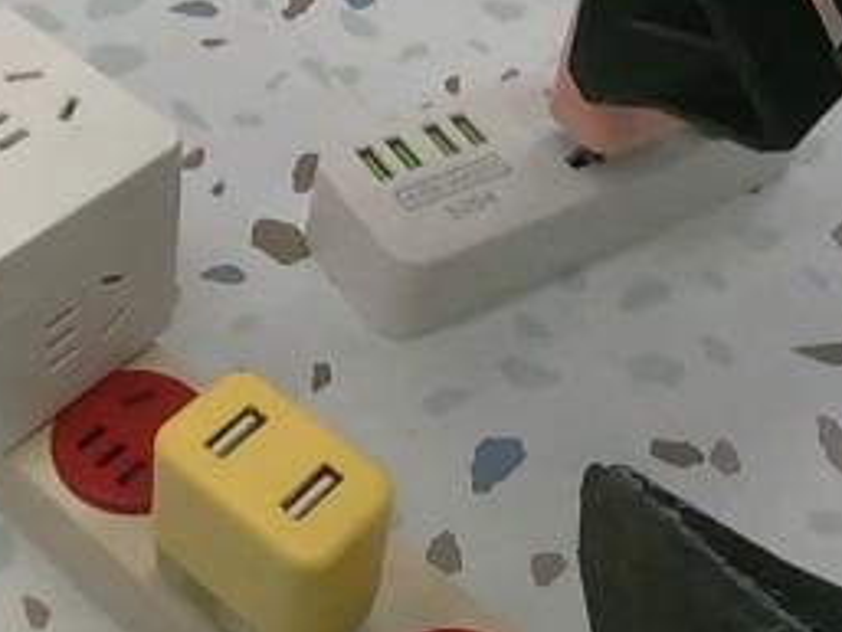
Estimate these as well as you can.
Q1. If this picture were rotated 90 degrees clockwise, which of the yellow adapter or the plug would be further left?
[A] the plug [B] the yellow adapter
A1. [B] the yellow adapter

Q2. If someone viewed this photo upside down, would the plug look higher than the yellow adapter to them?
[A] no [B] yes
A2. [A] no

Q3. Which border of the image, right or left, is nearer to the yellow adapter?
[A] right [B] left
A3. [B] left

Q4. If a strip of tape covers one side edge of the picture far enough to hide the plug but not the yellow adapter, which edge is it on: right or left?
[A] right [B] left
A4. [A] right

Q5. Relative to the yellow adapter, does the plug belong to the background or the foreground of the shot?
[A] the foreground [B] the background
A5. [B] the background

